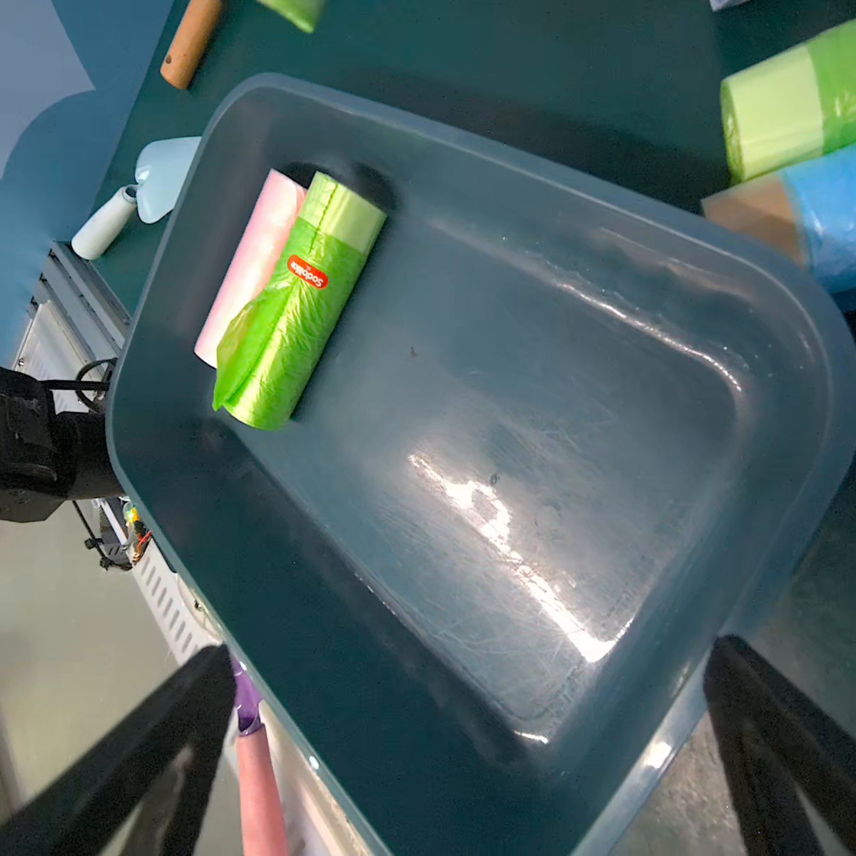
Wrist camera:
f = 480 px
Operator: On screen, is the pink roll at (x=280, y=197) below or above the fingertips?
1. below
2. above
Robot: 2
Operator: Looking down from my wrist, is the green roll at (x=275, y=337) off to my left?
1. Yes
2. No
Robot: 1
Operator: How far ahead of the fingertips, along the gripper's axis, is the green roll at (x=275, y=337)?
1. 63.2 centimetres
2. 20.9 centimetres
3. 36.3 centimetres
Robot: 2
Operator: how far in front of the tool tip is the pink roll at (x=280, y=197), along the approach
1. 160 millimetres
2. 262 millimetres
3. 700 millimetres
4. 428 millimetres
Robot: 2
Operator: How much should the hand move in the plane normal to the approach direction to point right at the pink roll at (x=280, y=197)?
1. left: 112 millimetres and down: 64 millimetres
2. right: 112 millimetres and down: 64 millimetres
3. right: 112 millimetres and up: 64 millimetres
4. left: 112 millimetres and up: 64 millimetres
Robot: 4
